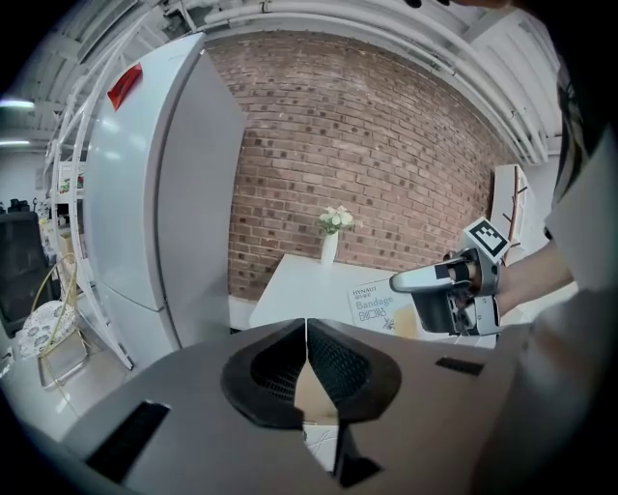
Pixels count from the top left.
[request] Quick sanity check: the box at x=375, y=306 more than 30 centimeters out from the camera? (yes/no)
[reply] no
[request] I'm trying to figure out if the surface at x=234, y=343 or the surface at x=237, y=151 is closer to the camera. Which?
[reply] the surface at x=234, y=343
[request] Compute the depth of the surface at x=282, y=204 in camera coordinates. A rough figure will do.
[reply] 84 centimeters
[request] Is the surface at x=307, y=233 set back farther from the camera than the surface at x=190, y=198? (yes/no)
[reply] yes
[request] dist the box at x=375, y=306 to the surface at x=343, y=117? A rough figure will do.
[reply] 105 centimeters
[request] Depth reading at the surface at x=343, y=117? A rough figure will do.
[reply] 71 centimeters
